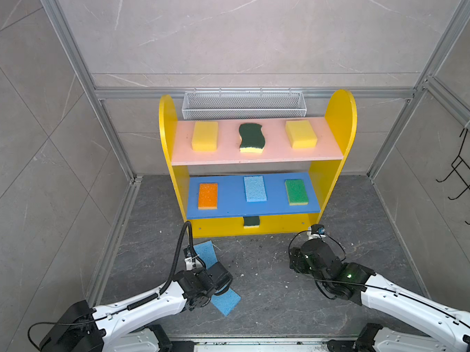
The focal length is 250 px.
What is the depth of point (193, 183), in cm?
100.4
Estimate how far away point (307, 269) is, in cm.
71.0
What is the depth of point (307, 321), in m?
0.814
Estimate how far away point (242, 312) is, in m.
0.832
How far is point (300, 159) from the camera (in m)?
0.717
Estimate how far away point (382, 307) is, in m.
0.525
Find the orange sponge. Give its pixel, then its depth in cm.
(208, 193), 94.7 cm
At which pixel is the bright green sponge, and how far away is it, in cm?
(297, 194), 94.4 cm
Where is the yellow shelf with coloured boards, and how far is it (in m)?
(253, 176), 1.007 m
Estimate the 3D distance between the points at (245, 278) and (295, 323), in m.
0.217
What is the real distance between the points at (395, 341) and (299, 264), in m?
0.279
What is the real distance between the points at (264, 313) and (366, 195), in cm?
71.5
